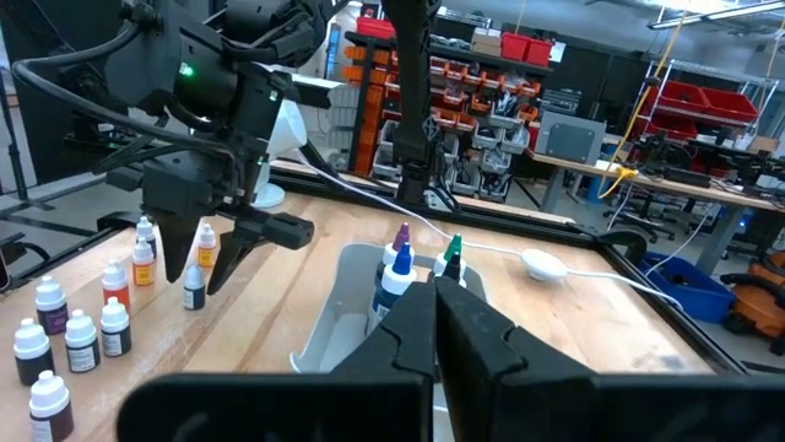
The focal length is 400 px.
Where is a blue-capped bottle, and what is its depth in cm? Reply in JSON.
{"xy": [399, 276], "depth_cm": 31.4}
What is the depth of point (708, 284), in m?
2.28
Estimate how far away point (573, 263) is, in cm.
66.2
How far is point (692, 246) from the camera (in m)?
3.06
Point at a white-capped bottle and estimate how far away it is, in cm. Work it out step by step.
Location: (82, 354)
Edge pixels: (76, 309), (86, 371)
Apparent size = sqrt((86 - 76)**2 + (371 - 309)**2) = 63 px
Physical size ~ 4.8 cm
Distance = focal length * physical size / apparent size = 400 * 4.8 / 63 = 30.5 cm
